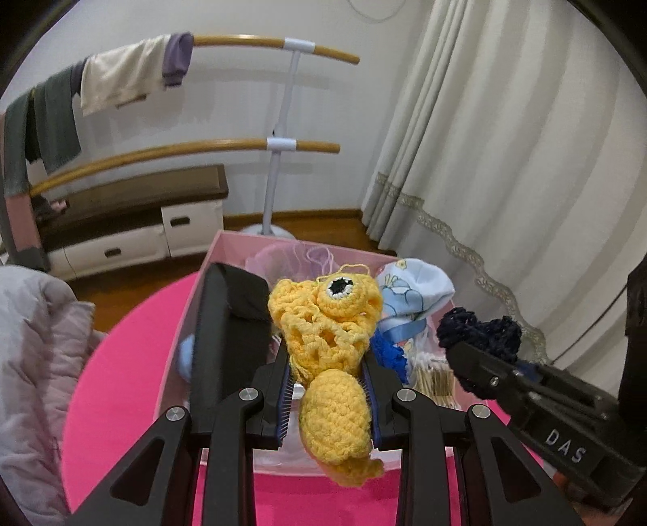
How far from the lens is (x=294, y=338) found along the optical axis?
4.21 inches

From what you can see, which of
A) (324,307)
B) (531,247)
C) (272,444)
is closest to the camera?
(272,444)

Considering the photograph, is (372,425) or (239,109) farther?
(239,109)

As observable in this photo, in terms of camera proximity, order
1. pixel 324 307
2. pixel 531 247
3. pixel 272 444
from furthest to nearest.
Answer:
pixel 531 247 → pixel 324 307 → pixel 272 444

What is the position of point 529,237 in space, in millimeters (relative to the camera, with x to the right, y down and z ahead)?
(881, -148, 772)

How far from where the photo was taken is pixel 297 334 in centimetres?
10.8

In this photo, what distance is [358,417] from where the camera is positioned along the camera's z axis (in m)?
0.07

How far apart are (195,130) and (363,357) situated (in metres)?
1.27

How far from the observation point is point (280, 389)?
83mm

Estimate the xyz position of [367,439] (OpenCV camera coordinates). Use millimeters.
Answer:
(16, 57, 71)

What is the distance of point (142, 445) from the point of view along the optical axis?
1.84 inches

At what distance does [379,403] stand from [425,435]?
0.02m

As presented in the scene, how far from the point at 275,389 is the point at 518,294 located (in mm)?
1184

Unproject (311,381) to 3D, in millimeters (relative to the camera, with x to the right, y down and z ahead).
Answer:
(-3, 44, 97)

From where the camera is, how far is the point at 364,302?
115 mm

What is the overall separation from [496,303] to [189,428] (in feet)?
4.23

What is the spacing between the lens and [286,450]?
0.19m

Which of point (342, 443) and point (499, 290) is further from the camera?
point (499, 290)

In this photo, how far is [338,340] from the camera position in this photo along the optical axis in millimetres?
104

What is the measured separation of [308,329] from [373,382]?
0.117 ft

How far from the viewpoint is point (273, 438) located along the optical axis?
0.211 feet

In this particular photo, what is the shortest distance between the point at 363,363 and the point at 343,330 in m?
0.02

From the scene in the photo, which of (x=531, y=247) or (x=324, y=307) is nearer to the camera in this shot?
(x=324, y=307)
